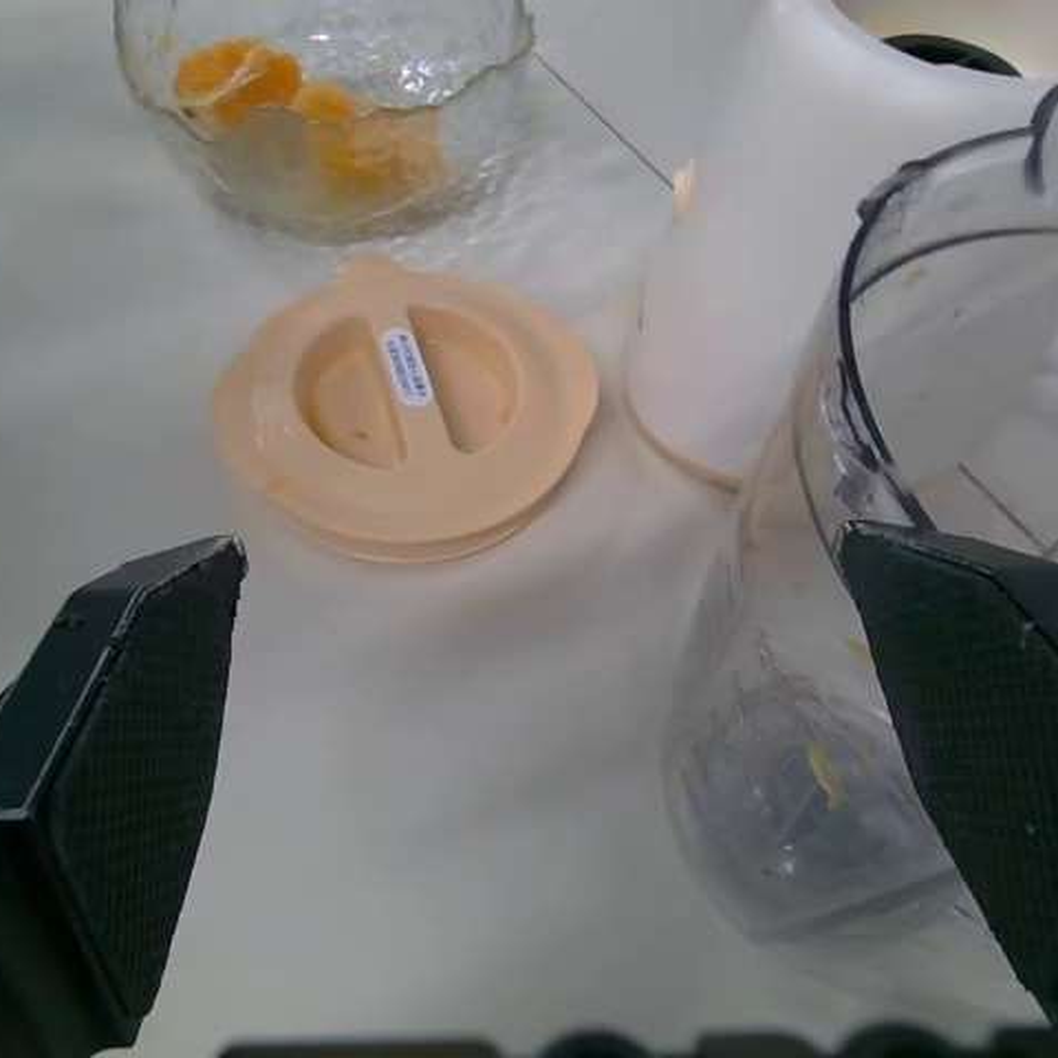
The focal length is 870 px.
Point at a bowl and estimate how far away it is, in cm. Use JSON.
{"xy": [276, 78], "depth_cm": 41.4}
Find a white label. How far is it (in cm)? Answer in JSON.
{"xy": [400, 342], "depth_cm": 32.0}
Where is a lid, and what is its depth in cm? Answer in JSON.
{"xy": [408, 408], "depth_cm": 30.3}
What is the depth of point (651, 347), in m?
0.32
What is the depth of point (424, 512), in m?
0.29
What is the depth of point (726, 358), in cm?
28.4
